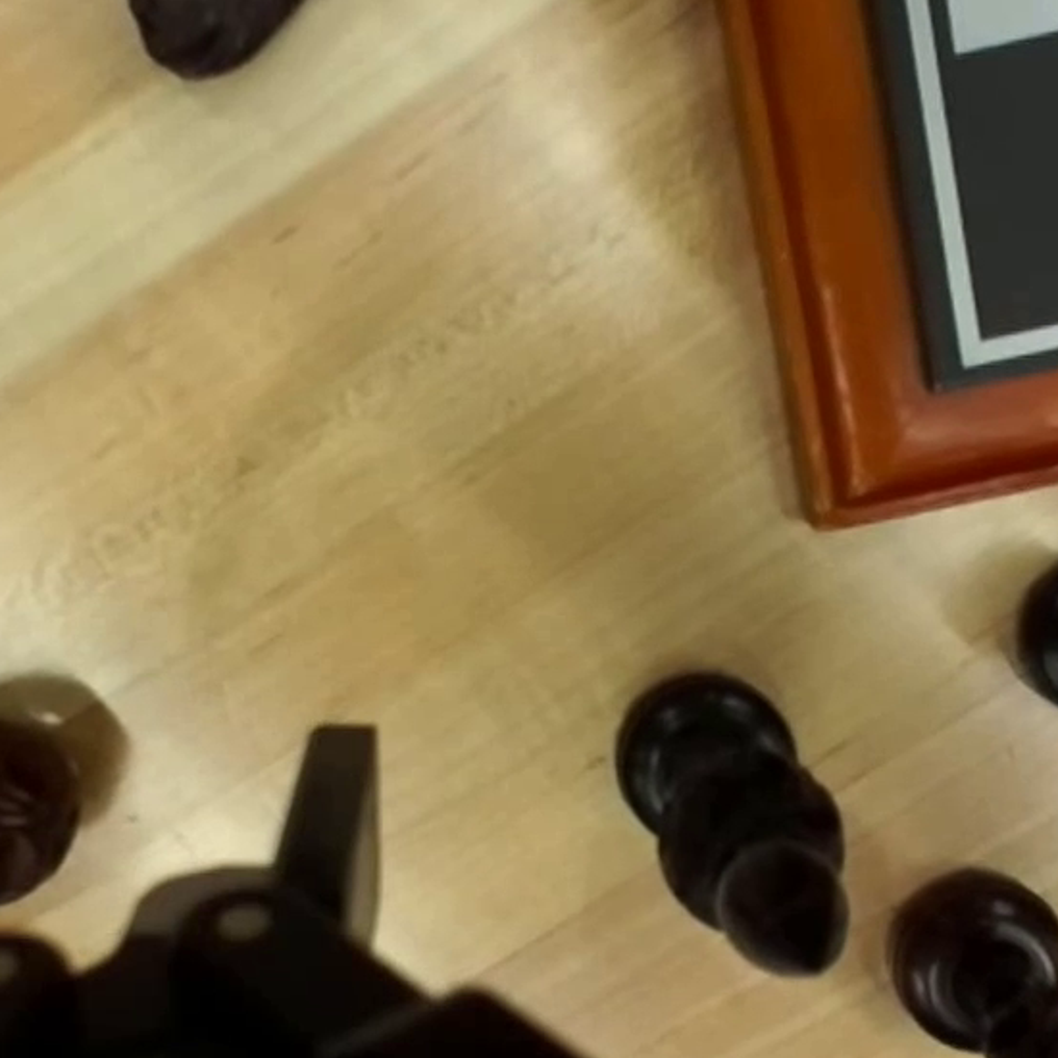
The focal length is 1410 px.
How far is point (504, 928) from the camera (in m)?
0.256
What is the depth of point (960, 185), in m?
0.213
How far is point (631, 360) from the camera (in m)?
0.238
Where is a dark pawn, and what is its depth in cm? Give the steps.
Position in the image: (714, 783)
Endpoints: (665, 871), (818, 783)
Size in the image = √((818 − 665)² + (871 − 783)²) = 177 px
Actual size ≈ 2.4 cm
Depth = focal length × actual size / size in the image = 1410 × 2.4 / 177 = 19.1 cm
